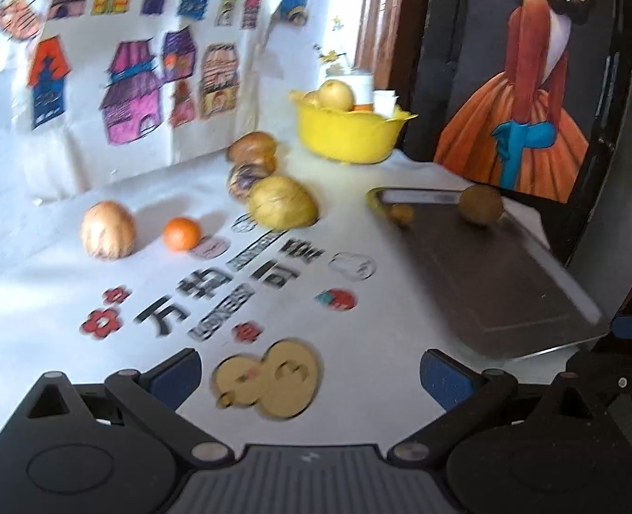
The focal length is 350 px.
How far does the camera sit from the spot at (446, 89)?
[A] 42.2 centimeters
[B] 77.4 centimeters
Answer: B
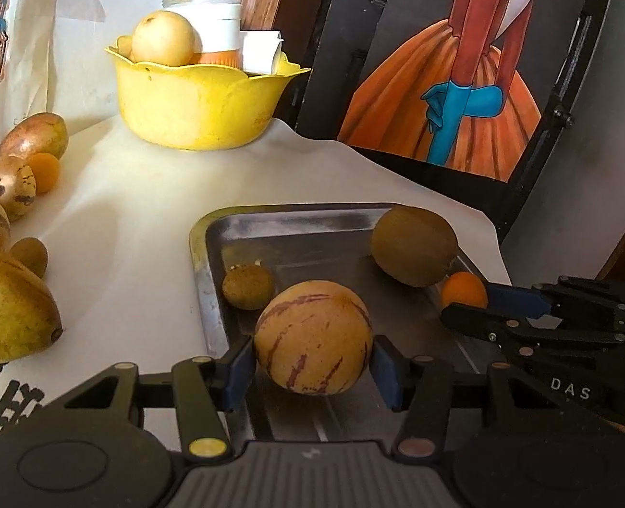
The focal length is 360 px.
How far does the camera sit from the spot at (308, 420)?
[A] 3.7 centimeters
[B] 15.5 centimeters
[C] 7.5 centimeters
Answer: B
